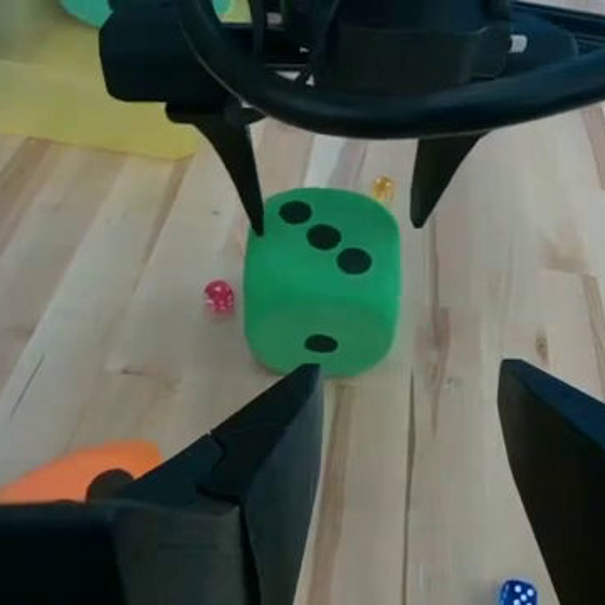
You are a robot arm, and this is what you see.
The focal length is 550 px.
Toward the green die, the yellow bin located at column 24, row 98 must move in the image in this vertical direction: down.
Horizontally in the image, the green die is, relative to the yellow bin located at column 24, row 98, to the right.
